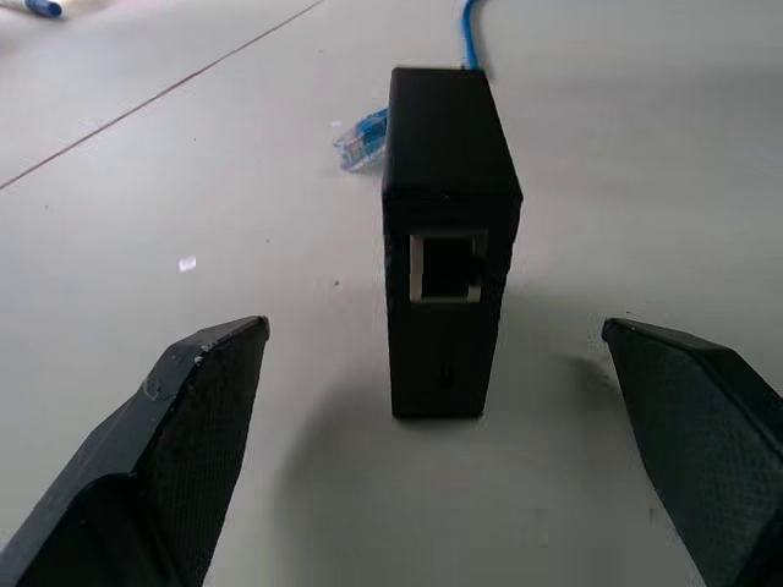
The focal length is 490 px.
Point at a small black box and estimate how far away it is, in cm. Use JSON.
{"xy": [445, 159], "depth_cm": 7.6}
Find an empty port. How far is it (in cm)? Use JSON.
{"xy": [445, 267], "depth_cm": 7.8}
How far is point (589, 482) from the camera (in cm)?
8.7
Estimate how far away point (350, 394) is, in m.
0.107
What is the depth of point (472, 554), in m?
0.083
